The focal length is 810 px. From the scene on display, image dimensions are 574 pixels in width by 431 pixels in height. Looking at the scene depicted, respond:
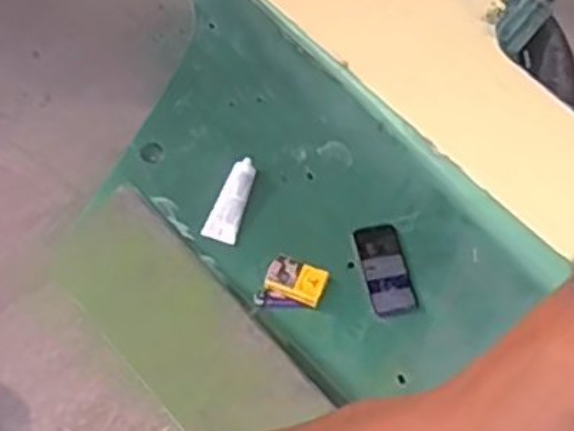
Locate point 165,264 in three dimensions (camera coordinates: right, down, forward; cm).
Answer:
(-18.9, 7.5, 126.3)

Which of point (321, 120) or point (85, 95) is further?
point (85, 95)

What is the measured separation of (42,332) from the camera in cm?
148.9

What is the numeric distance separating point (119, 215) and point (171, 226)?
8.5cm

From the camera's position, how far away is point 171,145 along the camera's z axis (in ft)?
4.457

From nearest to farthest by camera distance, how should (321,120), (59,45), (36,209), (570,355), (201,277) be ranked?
(570,355), (201,277), (321,120), (36,209), (59,45)

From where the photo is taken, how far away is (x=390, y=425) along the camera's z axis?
9.56 inches

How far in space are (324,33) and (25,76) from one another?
25.71 inches

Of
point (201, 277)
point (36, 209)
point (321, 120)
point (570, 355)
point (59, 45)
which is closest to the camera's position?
point (570, 355)

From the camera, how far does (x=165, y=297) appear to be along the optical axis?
1235 mm

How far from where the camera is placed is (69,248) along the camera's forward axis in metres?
1.276

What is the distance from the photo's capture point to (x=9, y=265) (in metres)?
1.548

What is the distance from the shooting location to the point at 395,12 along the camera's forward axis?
1582mm

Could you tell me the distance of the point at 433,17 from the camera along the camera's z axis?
1.556m

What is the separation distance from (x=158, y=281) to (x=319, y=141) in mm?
359

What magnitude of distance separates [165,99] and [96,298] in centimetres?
36.2

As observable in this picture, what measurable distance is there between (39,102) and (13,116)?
6.1 cm

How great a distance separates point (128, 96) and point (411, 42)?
60.6 centimetres

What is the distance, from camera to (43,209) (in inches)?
63.19

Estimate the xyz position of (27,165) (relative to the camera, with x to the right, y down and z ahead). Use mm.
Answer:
(-527, -102, 1643)

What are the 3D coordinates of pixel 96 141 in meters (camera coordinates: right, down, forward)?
(-0.392, -0.153, 1.663)

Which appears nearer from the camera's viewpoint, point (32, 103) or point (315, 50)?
point (315, 50)
